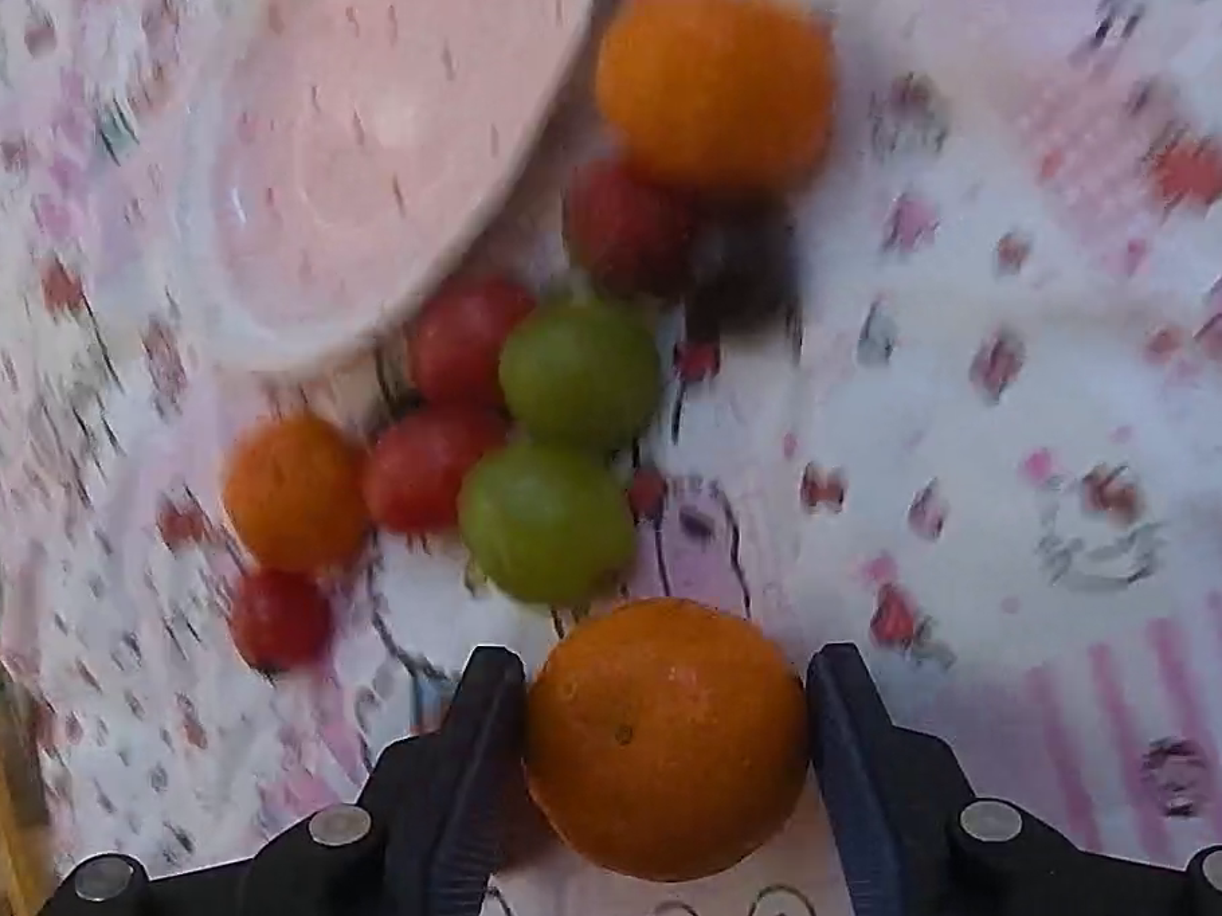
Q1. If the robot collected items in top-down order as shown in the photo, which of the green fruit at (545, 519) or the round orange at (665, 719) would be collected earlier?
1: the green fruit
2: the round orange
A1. 1

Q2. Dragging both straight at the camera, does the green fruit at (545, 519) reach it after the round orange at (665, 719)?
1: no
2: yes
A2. 2

